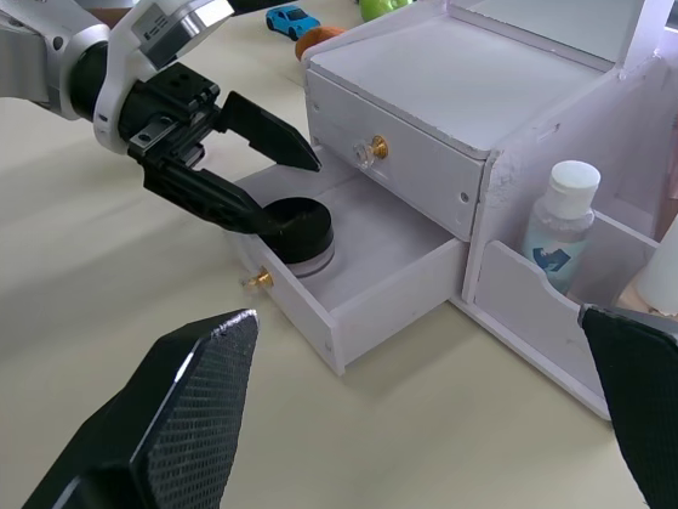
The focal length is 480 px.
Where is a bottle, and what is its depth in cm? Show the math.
Pixel: (563, 215)
Opposite edges: (544, 270), (580, 162)
Size in pixels = √((580 − 544)² + (270 − 162)²) = 114 px
True size ≈ 5.7 cm
Distance = focal length × true size ÷ size in pixels = 480 × 5.7 ÷ 114 = 24.0 cm
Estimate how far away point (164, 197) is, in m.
0.273
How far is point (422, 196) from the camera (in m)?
0.276
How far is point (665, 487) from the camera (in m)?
0.074
